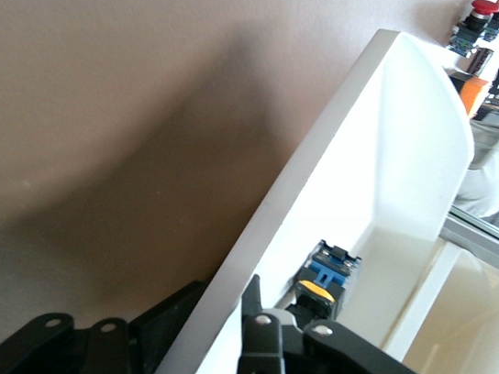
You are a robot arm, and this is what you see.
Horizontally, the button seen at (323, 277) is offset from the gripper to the right.
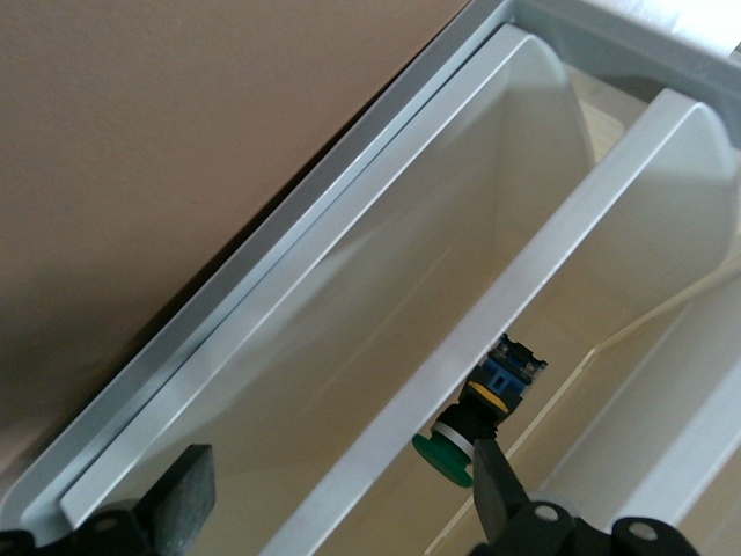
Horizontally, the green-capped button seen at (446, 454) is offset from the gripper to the right.
